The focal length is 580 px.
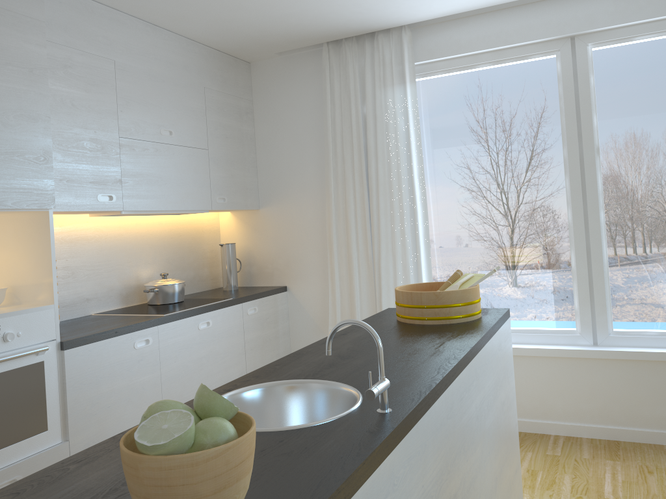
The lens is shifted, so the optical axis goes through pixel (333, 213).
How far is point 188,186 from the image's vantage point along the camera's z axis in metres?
3.74

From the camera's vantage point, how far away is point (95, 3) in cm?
315

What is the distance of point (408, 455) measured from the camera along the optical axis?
1.30 m

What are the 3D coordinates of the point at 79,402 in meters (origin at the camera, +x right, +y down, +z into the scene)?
(-1.16, 0.87, 2.64)

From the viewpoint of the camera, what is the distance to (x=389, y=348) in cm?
201

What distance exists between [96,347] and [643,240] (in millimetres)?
3103

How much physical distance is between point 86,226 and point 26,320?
43.2 inches

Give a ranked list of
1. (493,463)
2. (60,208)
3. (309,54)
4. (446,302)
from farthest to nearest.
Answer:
1. (309,54)
2. (60,208)
3. (446,302)
4. (493,463)

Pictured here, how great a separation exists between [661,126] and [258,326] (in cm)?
285

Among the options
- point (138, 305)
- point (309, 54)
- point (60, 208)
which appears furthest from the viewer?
point (309, 54)

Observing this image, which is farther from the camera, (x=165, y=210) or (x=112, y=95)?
(x=165, y=210)

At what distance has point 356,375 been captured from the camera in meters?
1.68

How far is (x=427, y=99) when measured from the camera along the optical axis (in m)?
4.00

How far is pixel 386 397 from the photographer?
135 cm

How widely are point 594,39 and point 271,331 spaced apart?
2874 millimetres

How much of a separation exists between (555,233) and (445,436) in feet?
7.87

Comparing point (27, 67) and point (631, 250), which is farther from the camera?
point (631, 250)

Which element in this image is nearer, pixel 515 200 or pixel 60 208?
pixel 60 208

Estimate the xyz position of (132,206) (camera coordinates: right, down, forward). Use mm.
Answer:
(-1147, -36, 3290)

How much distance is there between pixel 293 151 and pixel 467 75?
138 centimetres

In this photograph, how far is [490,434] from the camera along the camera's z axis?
2.12 m

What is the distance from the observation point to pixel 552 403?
3.58 m

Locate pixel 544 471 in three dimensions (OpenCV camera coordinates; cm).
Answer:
(113, 138, 308)
